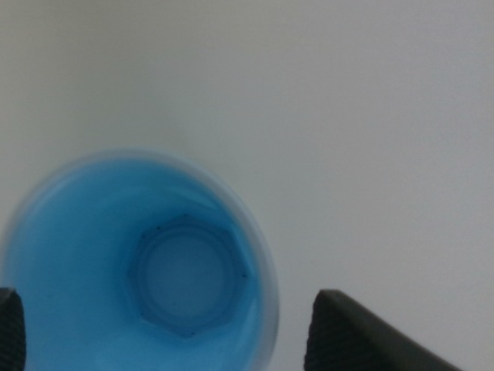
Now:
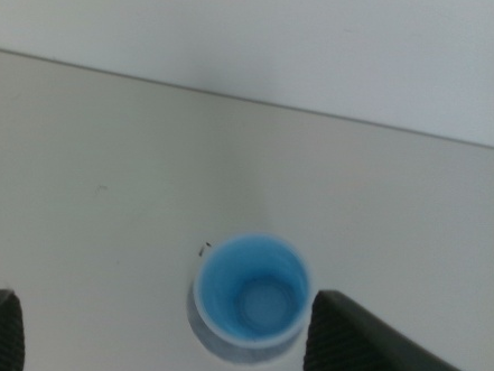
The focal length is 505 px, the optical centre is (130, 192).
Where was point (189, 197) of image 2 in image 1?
[23, 89]
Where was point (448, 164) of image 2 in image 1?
out of view
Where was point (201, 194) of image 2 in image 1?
[42, 79]
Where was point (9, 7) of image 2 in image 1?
out of view
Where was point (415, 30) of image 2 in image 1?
out of view
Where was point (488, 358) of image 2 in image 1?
out of view
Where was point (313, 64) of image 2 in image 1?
out of view
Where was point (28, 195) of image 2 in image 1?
out of view
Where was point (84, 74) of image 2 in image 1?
out of view
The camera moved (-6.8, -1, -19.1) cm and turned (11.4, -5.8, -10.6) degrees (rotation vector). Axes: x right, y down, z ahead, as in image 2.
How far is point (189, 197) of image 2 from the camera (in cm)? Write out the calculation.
In image 1: (23, 89)
Lens distortion: small
With the camera's turn undone = (23, 89) rotated by (-11.4, 5.8, 10.6) degrees = (88, 179)
Shift in x = 88 - 189 = -101 px
Pixels from centre = 88 - 130 = -42 px
Depth = (focal length * move right - pixels from centre * move ahead) / shift = (505 * (-6.8) - (-42) * (-19.1)) / (-101) = (-3434 - 802.2) / (-101) = -4236.2 / (-101) = 41.9 cm
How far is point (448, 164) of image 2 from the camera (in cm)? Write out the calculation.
In image 1: out of view, so can't triangulate
Estimated depth: about 36.4 cm
